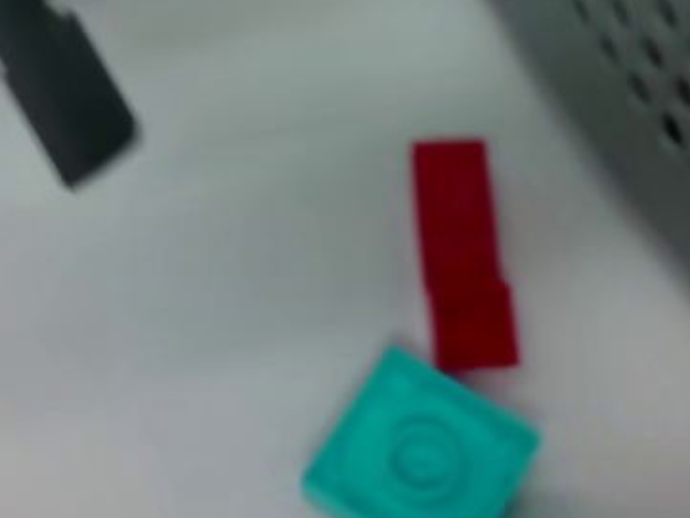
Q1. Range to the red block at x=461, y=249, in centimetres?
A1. Approximately 23.2 centimeters.

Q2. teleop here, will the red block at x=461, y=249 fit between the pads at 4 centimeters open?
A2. Yep.

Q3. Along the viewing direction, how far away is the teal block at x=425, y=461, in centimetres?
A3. Approximately 20.8 centimeters.

